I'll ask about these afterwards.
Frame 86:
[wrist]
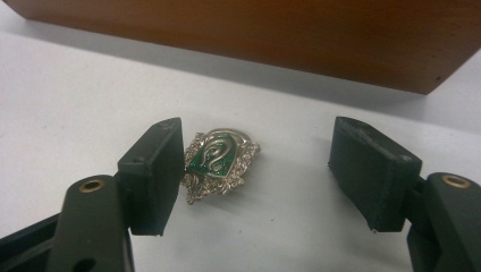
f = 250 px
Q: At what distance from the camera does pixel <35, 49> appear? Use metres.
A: 0.163 metres
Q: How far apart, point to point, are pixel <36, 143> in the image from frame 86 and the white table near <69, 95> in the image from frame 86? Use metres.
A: 0.031 metres
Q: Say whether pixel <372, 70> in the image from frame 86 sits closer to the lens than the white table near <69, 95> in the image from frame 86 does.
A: Yes
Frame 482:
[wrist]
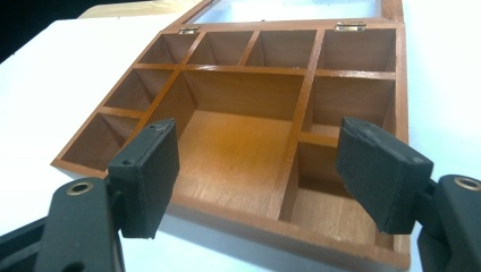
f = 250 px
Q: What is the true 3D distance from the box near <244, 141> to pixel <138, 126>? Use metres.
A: 0.095 metres
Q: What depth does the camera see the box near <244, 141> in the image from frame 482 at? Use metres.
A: 0.233 metres
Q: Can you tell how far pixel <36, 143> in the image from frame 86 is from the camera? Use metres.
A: 0.135 metres
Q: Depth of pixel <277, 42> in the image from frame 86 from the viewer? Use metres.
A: 0.112 metres
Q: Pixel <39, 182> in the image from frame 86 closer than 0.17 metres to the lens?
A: Yes
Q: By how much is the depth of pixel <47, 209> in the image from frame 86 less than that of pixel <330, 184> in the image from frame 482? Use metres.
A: 0.070 metres
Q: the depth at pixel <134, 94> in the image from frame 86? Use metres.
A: 0.137 metres
